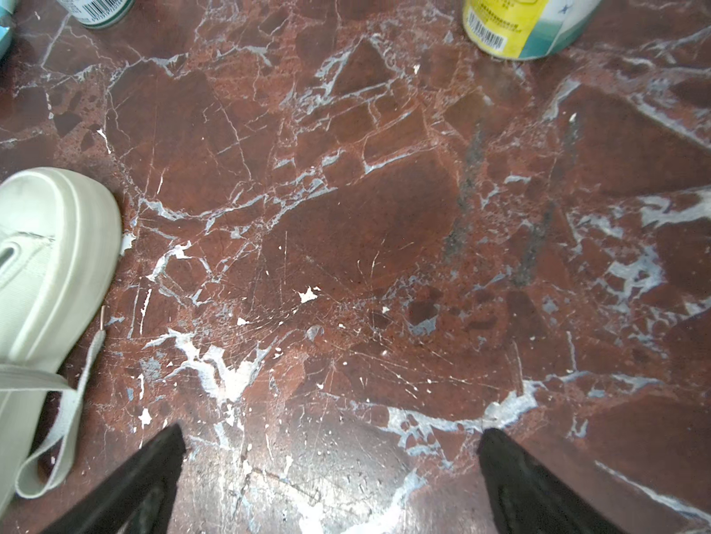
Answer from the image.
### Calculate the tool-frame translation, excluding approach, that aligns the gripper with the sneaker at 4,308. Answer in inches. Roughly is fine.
Left by 9 inches, then down by 1 inch

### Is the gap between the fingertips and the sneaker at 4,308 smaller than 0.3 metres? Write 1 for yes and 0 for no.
1

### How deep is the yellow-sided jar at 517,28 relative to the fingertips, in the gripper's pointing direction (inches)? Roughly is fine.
6 inches

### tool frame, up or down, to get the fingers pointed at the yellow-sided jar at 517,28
Up

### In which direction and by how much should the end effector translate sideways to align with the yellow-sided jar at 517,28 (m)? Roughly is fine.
Right by 0.12 metres

